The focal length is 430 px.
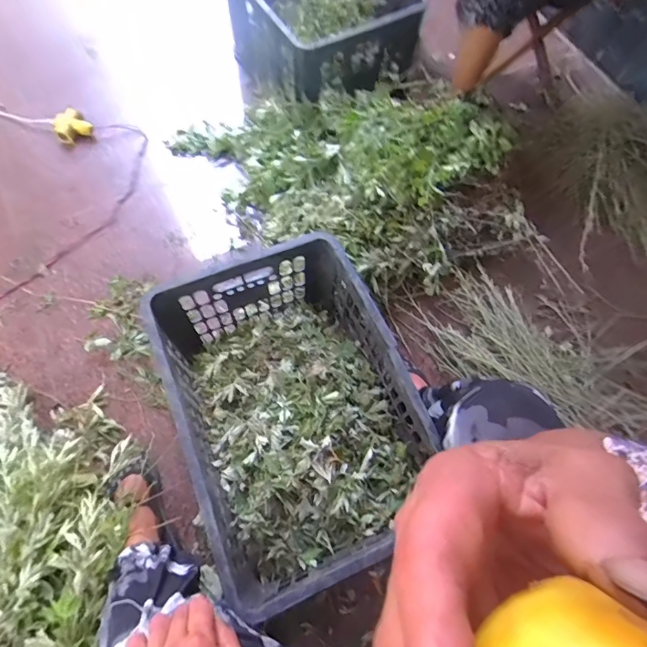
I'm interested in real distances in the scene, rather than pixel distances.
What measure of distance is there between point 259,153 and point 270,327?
1.682 ft

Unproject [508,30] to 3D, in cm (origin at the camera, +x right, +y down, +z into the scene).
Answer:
(43.6, -69.0, 101.8)

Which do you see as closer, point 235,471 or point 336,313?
point 235,471

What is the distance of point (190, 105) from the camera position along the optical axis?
163.4 cm

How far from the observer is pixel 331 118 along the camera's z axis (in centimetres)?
111.6

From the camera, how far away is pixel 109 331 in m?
0.955

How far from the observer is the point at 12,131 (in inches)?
45.93

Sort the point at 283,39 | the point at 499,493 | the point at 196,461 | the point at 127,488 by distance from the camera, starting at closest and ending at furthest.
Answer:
the point at 499,493 < the point at 196,461 < the point at 127,488 < the point at 283,39

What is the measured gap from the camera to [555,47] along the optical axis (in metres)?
1.408

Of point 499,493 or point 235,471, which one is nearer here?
point 499,493

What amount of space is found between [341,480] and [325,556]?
0.117m

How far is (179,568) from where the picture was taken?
23.50 inches

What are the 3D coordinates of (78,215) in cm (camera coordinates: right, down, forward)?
(-59.7, -26.2, 105.0)

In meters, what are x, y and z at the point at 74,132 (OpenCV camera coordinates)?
(-0.683, -0.524, 1.184)

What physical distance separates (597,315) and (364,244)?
0.577 m

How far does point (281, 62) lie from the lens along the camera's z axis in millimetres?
1151

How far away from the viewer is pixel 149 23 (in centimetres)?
175.8

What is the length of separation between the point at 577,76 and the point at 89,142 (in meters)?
1.568

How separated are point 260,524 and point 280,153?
0.843 meters

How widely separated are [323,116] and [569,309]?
0.777 metres

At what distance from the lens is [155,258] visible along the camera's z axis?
1.033 m

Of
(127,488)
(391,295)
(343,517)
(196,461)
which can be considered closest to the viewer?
(196,461)

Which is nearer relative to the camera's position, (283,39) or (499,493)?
(499,493)
